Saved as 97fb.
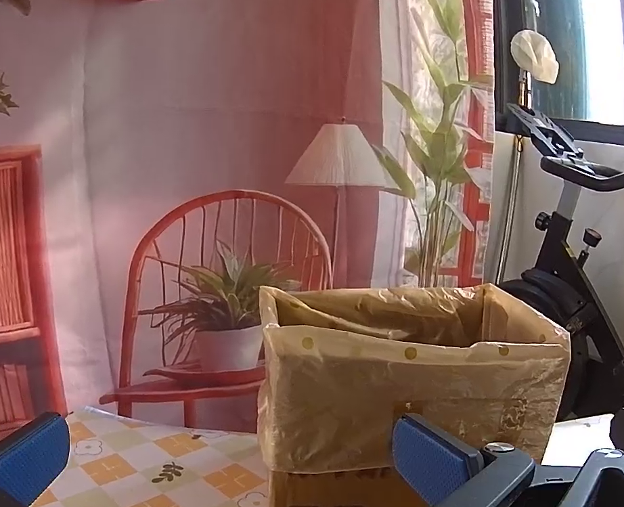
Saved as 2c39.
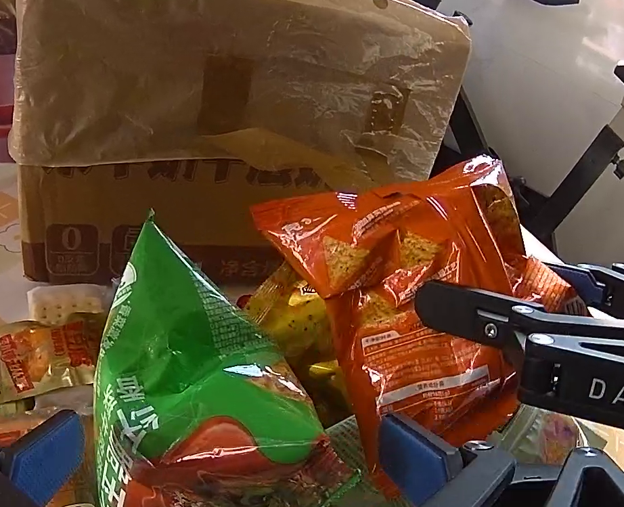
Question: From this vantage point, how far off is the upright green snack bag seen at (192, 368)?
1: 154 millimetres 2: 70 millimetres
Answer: 1

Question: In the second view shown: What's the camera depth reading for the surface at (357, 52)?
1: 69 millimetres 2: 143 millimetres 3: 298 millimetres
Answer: 3

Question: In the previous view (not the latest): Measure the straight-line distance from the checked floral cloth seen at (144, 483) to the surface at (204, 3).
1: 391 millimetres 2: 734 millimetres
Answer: 2

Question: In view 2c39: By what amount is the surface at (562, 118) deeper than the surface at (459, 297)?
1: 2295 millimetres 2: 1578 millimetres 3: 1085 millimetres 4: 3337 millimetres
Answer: 3

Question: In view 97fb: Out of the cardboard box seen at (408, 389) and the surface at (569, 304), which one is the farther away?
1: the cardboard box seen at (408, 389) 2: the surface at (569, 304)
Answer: 2

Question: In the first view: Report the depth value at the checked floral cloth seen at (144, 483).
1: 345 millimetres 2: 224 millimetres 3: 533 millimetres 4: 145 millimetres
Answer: 3

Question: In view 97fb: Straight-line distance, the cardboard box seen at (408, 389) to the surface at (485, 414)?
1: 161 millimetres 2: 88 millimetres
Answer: 2

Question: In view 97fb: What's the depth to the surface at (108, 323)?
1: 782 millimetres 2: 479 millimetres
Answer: 1

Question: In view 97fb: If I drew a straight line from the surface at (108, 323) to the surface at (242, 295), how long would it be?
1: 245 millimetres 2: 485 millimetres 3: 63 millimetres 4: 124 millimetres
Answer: 1

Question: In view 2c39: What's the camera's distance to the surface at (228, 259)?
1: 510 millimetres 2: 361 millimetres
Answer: 2

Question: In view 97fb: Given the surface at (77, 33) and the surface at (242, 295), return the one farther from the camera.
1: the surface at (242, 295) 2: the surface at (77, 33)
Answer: 1

